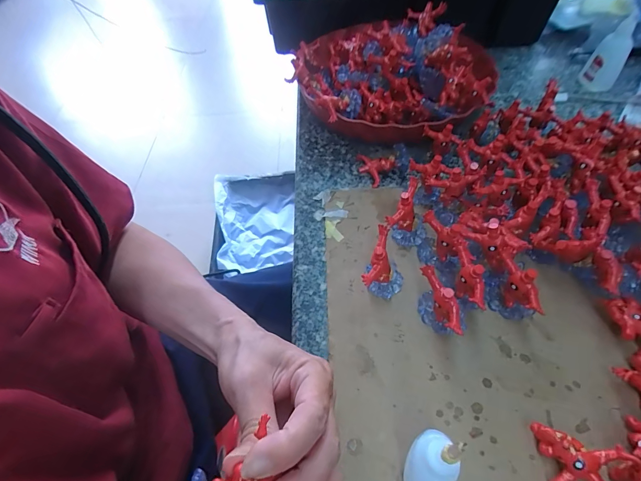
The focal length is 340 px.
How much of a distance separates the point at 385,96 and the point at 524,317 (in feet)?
0.837

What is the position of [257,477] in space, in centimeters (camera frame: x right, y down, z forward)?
(-2.8, 10.4, 15.3)

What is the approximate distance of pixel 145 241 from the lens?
33.4 cm

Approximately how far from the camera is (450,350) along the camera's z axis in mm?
265

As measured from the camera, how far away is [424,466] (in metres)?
0.178

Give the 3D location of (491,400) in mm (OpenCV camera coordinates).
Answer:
(119, 112, 244)

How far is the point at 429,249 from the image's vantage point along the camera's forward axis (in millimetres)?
311

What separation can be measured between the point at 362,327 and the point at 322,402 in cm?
10.8

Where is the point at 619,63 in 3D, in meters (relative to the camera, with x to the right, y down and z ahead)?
(0.379, -0.225, 0.437)

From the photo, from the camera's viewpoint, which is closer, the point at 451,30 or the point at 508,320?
the point at 508,320

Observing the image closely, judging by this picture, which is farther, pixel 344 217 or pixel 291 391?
pixel 344 217

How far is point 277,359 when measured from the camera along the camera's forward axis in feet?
0.697

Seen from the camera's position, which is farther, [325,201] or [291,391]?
[325,201]

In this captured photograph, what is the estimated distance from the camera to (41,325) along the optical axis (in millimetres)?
181

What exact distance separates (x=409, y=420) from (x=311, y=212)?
0.677 ft

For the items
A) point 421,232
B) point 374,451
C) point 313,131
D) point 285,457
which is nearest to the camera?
point 285,457

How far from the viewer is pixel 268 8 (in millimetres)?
488

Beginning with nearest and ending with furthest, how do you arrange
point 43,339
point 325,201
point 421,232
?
point 43,339 → point 421,232 → point 325,201

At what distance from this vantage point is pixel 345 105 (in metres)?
0.375

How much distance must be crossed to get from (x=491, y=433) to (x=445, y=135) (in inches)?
10.56

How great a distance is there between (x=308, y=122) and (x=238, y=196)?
0.739 metres

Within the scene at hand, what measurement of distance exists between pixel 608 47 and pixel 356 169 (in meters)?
0.370

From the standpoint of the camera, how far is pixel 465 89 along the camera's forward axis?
364mm
